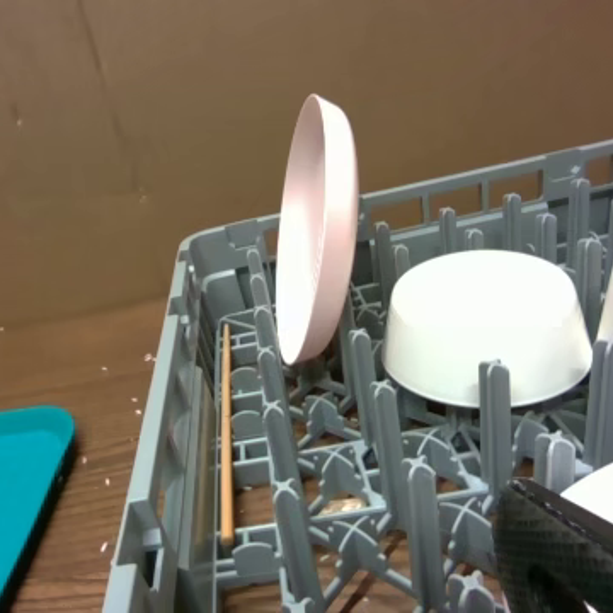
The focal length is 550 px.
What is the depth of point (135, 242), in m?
0.620
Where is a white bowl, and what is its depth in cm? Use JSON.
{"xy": [482, 303], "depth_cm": 29.6}
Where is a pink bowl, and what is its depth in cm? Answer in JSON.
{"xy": [305, 230], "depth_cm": 42.8}
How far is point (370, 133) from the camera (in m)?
0.548
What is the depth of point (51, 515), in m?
0.366
